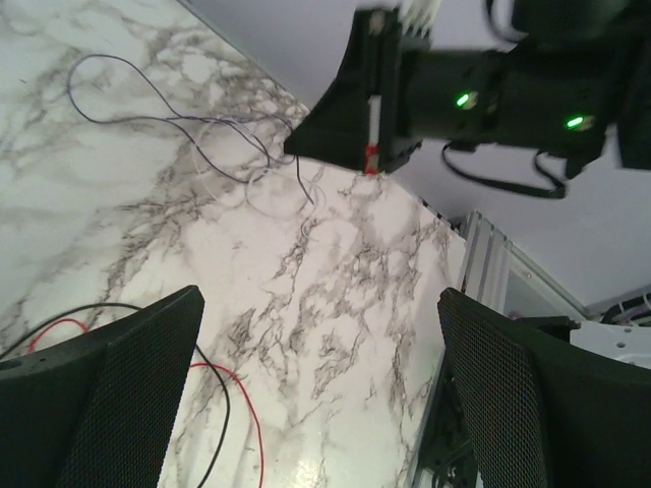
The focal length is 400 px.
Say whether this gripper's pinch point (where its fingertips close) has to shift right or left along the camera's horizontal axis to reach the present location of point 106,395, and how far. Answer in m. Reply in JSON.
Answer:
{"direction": "left", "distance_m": 0.041}

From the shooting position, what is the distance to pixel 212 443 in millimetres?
314

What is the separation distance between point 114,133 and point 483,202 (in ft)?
1.77

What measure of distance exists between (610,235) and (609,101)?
502mm

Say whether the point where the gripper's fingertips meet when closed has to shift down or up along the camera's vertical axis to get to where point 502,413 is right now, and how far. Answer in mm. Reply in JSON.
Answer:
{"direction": "down", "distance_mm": 23}

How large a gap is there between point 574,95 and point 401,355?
0.32 metres

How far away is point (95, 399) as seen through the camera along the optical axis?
3.20 inches

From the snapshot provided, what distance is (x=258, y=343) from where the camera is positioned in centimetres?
37.1

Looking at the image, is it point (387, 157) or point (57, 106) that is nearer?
point (387, 157)

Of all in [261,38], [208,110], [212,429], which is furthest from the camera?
[261,38]

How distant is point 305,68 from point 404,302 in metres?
0.39

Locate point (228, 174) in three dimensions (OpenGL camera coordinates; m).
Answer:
(-0.108, 0.079, -0.443)

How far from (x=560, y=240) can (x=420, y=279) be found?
288 millimetres

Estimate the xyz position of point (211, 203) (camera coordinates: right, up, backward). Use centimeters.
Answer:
(-11.9, 4.3, -41.4)

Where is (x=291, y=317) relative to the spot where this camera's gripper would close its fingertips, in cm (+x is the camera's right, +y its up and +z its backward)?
(-2.8, -5.5, -25.1)

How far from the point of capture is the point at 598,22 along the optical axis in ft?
0.59

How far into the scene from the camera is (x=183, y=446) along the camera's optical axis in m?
0.30

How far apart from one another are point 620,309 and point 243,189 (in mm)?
643

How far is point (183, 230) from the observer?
15.17 inches

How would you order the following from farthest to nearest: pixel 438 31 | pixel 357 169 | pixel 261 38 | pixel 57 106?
pixel 261 38
pixel 438 31
pixel 57 106
pixel 357 169

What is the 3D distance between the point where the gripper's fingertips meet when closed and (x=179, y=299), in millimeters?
46

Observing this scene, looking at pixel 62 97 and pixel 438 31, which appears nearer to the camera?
pixel 62 97

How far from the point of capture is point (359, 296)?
0.46m

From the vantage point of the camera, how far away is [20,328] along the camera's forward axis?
0.940 feet

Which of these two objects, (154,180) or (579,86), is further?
(154,180)

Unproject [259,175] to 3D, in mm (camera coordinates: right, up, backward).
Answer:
(-76, 82, -465)

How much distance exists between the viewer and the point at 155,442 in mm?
110
